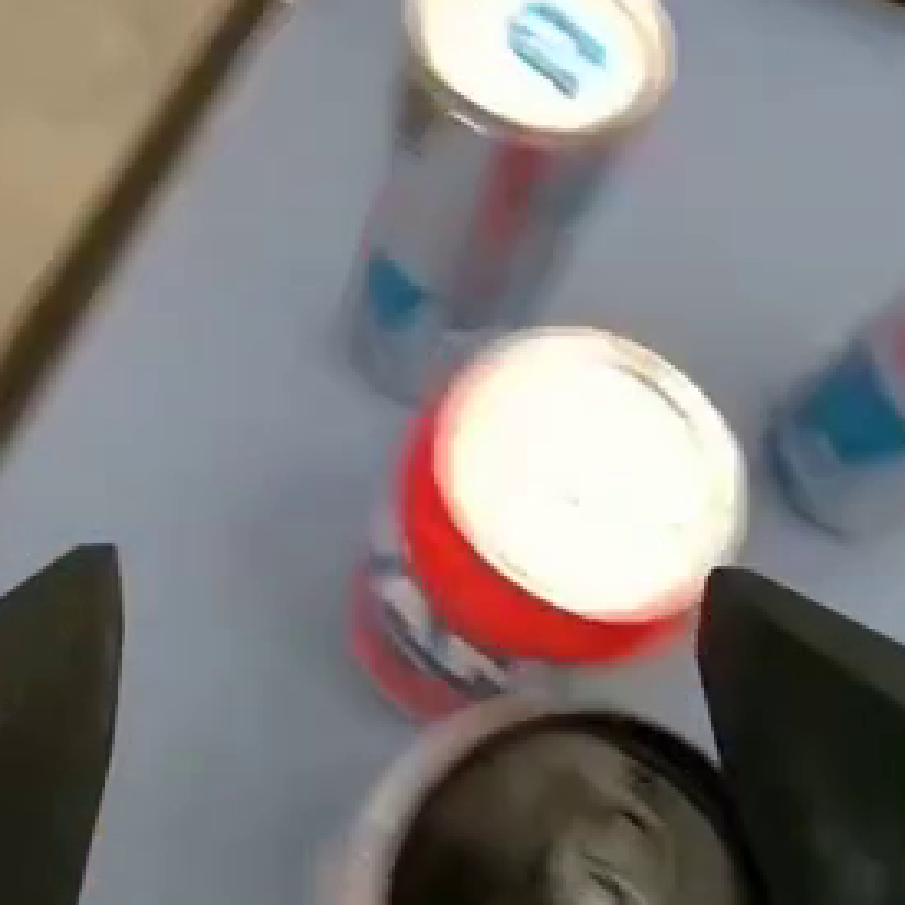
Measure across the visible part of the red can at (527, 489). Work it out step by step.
Real span ≈ 5.9 cm
Opposite edges: (486, 350), (579, 662)
Span in pixels = √((579 − 486)² + (662 − 350)²) = 326 px
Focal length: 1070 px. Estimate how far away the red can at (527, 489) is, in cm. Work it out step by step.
Distance from the camera = focal length × real span ÷ span in pixels = 1070 × 5.9 ÷ 326 = 19.4 cm
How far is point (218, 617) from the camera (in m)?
0.297
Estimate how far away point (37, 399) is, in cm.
31.6
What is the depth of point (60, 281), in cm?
33.5
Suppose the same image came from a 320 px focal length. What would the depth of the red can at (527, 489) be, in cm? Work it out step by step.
Distance from the camera = focal length × real span ÷ span in pixels = 320 × 5.9 ÷ 326 = 5.8 cm
